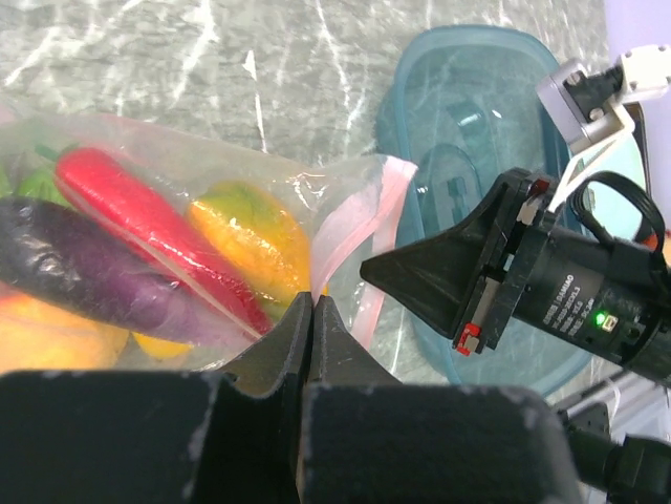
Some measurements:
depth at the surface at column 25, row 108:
275 mm
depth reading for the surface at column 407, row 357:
427 mm
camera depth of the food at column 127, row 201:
209 mm
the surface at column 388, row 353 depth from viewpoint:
415 mm
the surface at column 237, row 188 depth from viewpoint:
245 mm
